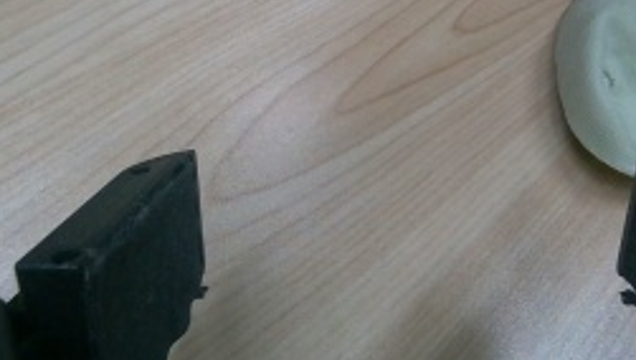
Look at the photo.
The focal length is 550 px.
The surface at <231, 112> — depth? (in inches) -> 5.3
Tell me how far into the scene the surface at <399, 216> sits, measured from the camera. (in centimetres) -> 12.8
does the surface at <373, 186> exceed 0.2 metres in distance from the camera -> No
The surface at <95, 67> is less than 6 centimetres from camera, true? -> No
